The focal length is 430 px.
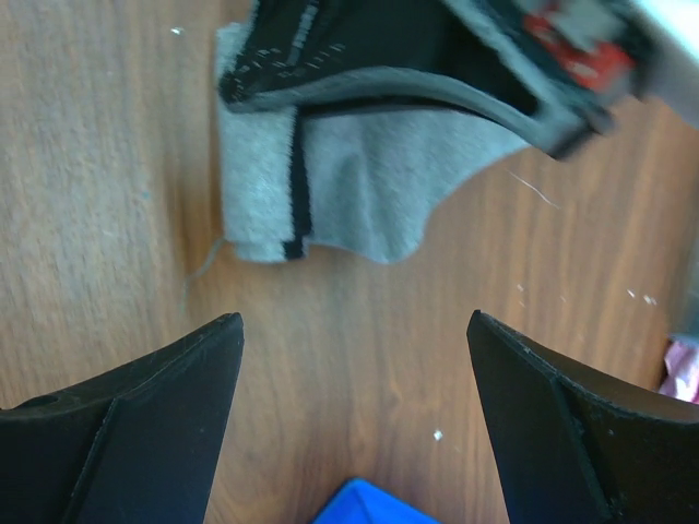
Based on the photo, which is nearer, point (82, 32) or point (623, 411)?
point (623, 411)

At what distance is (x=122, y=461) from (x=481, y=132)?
20.0 cm

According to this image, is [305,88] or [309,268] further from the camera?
[309,268]

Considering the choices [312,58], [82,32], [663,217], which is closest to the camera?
[312,58]

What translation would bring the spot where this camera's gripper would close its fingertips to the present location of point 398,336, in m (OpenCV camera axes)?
(0.023, 0.020, 0.089)

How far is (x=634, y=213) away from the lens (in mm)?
274

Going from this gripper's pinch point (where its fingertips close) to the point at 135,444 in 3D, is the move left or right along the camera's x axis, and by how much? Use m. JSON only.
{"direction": "left", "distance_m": 0.040}

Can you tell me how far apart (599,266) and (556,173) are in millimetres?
76

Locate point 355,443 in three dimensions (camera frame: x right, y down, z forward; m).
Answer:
(-0.002, 0.102, 0.249)

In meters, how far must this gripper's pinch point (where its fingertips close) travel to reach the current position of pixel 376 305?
0.079

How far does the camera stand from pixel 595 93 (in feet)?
0.274

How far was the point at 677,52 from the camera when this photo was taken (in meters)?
0.078

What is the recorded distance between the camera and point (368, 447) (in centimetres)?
25.3

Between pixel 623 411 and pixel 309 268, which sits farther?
pixel 309 268

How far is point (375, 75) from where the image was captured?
0.372 ft

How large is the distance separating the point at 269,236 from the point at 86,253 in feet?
0.262

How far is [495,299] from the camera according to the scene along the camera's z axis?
0.254 m

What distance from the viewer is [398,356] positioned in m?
0.242

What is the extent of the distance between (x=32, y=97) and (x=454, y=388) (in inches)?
9.79

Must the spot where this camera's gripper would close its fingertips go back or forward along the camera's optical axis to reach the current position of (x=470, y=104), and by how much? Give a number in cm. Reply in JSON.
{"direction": "back", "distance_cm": 5.1}

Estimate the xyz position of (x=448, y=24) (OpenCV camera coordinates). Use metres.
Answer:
(0.021, -0.058, 0.100)

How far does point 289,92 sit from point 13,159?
110 millimetres

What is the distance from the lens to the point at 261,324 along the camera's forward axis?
0.210 meters

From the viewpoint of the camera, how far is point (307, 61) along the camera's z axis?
132mm

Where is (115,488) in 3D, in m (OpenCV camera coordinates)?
(-0.041, 0.037, 0.072)

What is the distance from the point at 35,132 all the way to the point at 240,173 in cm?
7.9

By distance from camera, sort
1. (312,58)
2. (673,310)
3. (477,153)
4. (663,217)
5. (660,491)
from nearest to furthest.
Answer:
(660,491) < (312,58) < (477,153) < (663,217) < (673,310)
